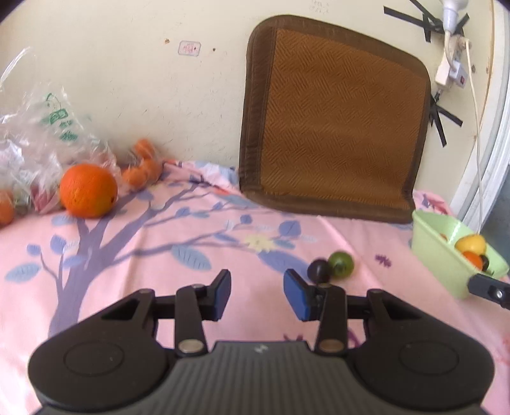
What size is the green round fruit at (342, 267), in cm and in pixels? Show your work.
Physical span ≈ 2.8 cm
Opposite edges: (337, 250), (346, 278)
Apparent span = sqrt((346 - 337)^2 + (278 - 250)^2) = 29 px
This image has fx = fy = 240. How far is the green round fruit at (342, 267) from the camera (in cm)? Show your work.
Distance = focal length * physical span / apparent span = 240 * 2.8 / 29 = 23.2 cm
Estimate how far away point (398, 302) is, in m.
0.079
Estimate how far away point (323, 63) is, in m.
0.312
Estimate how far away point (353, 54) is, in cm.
30.4
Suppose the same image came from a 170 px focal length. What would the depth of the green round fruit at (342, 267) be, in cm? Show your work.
Distance = focal length * physical span / apparent span = 170 * 2.8 / 29 = 16.4 cm
